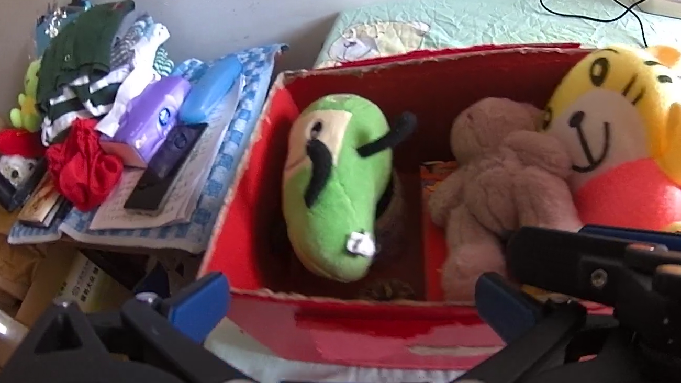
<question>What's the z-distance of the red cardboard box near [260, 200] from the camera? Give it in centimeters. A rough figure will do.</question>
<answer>Approximately 26cm.</answer>
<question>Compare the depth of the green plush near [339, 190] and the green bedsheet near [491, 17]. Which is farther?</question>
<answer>The green bedsheet is further away.</answer>
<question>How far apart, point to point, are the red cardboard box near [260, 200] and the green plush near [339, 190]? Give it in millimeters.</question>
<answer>Estimated: 63mm.</answer>
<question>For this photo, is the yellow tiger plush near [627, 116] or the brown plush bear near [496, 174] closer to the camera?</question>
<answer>That would be the yellow tiger plush.</answer>
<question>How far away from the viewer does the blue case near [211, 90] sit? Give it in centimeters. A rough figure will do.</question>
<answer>Depth: 57cm.</answer>
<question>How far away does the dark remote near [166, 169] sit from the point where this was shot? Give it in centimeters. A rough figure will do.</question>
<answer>About 50cm.</answer>
